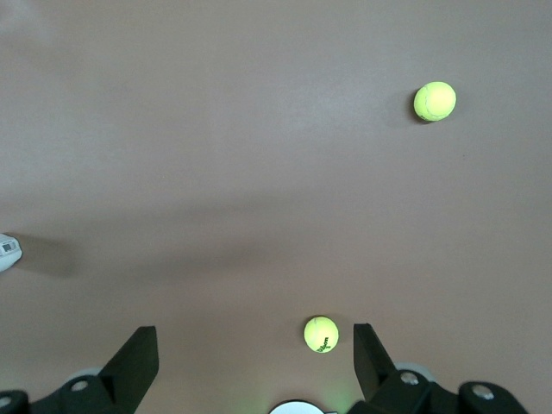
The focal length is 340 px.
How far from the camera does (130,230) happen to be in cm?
67.6

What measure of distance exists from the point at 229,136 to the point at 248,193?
0.376 ft

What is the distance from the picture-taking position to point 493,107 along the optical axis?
0.610 metres

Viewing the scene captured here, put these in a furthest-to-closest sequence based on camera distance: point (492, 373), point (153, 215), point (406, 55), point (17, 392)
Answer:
point (492, 373) > point (153, 215) > point (406, 55) > point (17, 392)

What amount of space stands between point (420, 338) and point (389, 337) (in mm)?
66

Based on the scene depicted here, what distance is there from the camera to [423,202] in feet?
2.124

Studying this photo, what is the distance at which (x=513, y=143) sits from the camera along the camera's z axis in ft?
2.037

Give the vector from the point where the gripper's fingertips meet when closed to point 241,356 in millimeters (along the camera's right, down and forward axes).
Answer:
(-68, 262, 557)

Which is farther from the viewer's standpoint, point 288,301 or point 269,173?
point 288,301

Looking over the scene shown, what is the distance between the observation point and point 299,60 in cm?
60.6

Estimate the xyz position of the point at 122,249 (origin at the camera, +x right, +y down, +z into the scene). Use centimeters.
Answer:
(-31.9, 8.5, 68.4)

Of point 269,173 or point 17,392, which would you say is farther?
point 269,173

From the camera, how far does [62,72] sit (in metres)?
0.621

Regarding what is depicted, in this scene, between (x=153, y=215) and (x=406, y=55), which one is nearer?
(x=406, y=55)

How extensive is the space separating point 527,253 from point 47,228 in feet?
3.189

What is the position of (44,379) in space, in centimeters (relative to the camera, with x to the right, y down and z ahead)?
(-52.6, 38.6, 74.5)

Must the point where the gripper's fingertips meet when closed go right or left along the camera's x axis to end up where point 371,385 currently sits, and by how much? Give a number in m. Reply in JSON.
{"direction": "right", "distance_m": 0.047}

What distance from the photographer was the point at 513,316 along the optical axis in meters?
0.686

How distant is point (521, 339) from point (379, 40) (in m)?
0.671

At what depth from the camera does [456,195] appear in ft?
2.109

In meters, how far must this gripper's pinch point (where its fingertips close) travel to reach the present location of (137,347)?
0.054

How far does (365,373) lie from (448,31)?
649 mm

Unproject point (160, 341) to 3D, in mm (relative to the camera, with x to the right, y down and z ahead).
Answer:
(-254, 290, 720)

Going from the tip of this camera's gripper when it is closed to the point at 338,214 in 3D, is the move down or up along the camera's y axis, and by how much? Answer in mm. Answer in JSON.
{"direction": "up", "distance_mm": 48}

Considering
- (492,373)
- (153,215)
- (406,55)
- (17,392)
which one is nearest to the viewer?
(17,392)

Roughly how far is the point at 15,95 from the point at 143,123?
0.251 meters

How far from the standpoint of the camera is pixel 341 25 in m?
0.592
